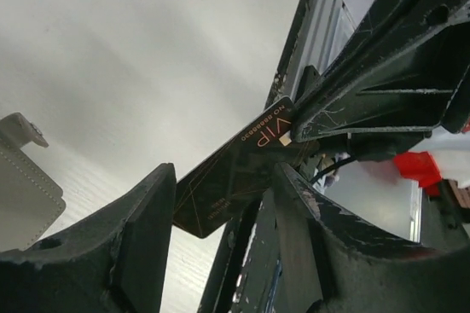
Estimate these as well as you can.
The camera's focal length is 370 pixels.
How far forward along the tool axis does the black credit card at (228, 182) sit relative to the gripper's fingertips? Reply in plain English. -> The along-axis distance from the fingertips to the black credit card at (228, 182) works out to 1.3 centimetres.
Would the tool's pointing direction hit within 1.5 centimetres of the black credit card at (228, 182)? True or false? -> False.
